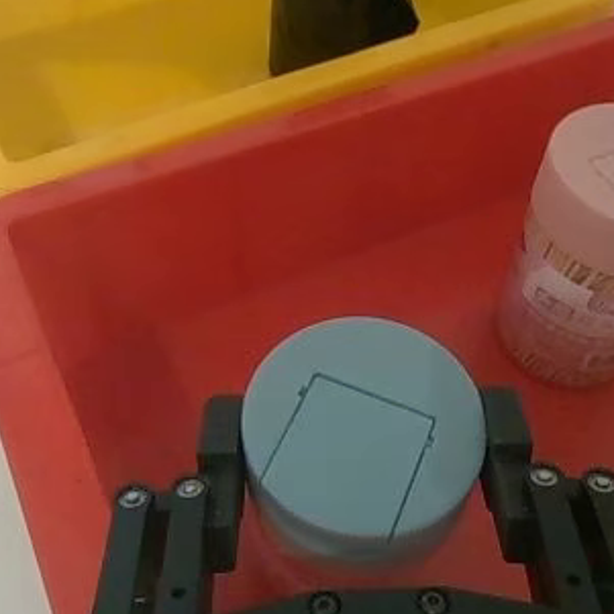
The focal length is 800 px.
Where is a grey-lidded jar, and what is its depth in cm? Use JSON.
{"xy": [339, 496], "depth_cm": 15.8}
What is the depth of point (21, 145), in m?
0.319
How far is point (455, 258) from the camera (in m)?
0.288
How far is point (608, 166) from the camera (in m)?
0.211
